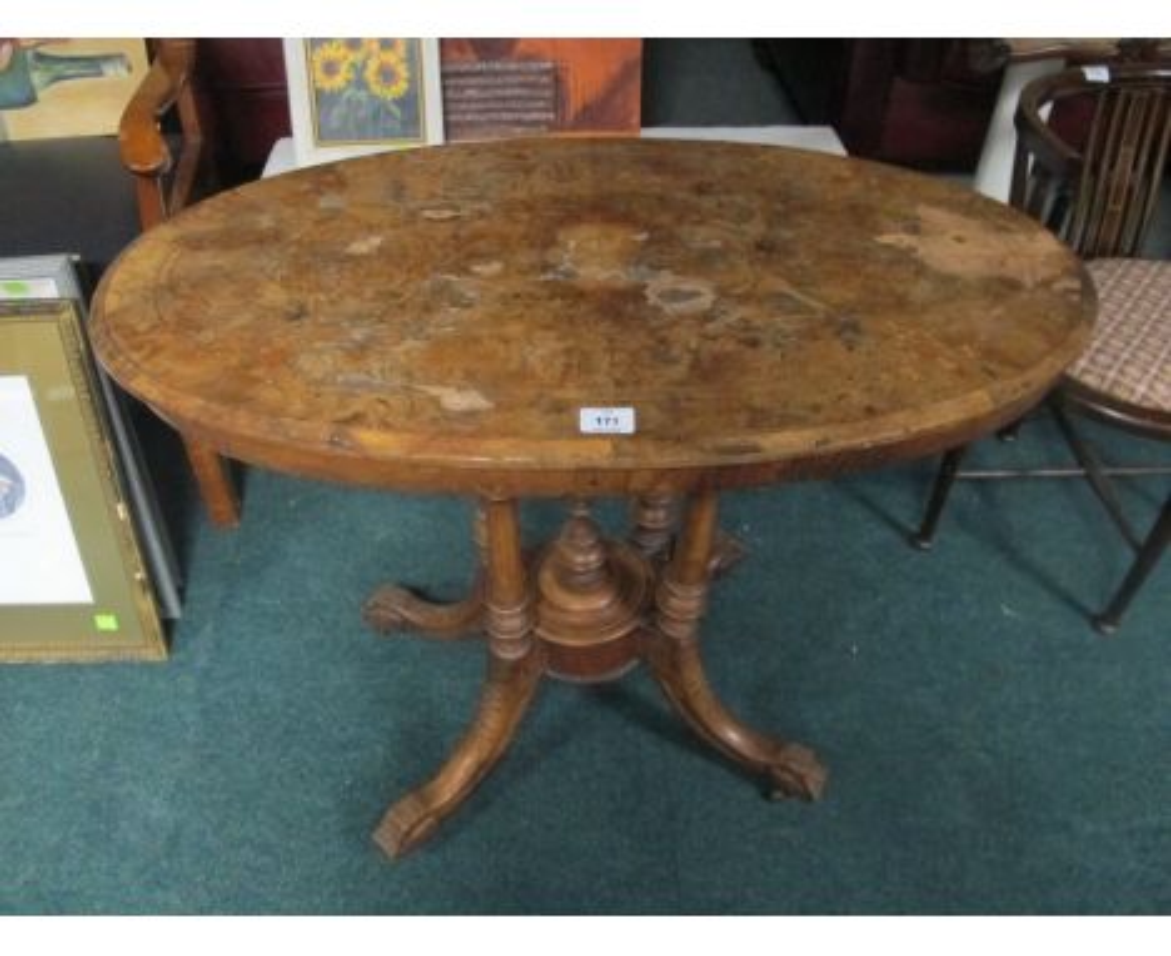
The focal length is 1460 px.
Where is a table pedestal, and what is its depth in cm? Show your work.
Position in the image: (581, 641)
Edge pixels: (376, 626), (701, 616)
Size in the image = √((701 - 376)² + (626 - 616)²) = 325 px
Actual size ≈ 42.0 cm
Depth = focal length · actual size / size in the image = 1460 · 42.0 / 325 = 188.7 cm
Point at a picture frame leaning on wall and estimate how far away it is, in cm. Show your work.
Position in the image: (361, 96)
Edge pixels: (288, 101), (441, 88)
Size in the image = √((441 - 288)² + (101 - 88)²) = 154 px
Actual size ≈ 24.5 cm
Depth = focal length · actual size / size in the image = 1460 · 24.5 / 154 = 232.3 cm
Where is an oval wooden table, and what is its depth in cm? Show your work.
Position in the image: (589, 351)
Edge pixels: (123, 381), (1077, 351)
Size in the image = √((1077 - 123)² + (381 - 351)²) = 954 px
Actual size ≈ 103.5 cm
Depth = focal length · actual size / size in the image = 1460 · 103.5 / 954 = 158.4 cm
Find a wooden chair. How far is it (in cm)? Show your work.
Position in the image: (168, 191)
Edge pixels: (158, 41), (223, 526)
Size in the image = √((223 - 158)² + (526 - 41)²) = 489 px
Actual size ≈ 73.2 cm
Depth = focal length · actual size / size in the image = 1460 · 73.2 / 489 = 218.6 cm
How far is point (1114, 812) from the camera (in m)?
1.892
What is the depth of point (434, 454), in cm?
138.5
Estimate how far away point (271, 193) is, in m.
1.780
